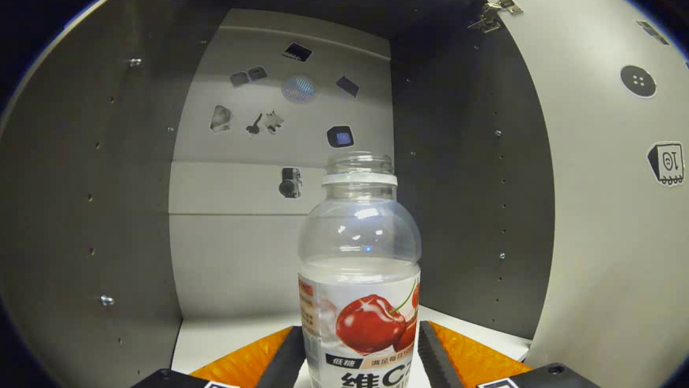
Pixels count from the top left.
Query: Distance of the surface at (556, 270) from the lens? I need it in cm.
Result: 16.4 centimetres
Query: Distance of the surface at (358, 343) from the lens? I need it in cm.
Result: 9.5 centimetres
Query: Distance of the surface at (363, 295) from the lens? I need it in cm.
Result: 9.7 centimetres
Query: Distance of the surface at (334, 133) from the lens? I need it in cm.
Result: 39.3 centimetres
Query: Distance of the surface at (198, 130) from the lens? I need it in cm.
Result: 30.2 centimetres
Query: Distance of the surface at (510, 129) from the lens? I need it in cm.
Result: 23.4 centimetres
